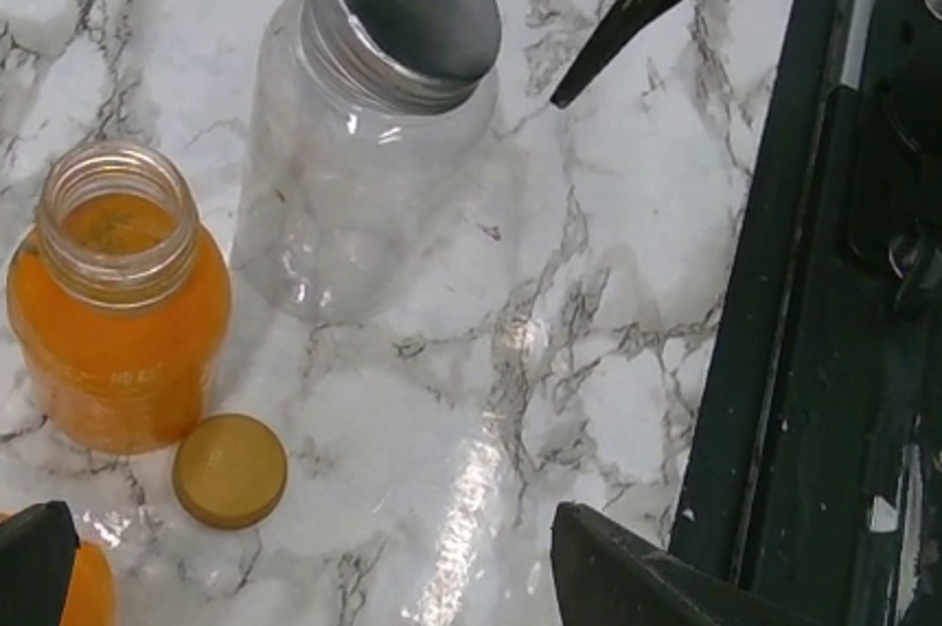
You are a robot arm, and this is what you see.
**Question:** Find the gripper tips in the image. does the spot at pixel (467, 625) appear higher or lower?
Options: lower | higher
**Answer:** lower

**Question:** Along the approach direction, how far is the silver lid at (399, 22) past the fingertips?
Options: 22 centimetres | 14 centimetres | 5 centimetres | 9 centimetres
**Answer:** 14 centimetres

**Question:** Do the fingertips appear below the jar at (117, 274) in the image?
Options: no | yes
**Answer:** yes

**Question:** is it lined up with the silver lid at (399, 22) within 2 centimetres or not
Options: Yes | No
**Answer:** No

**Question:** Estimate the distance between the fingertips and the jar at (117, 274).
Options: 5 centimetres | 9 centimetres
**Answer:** 9 centimetres

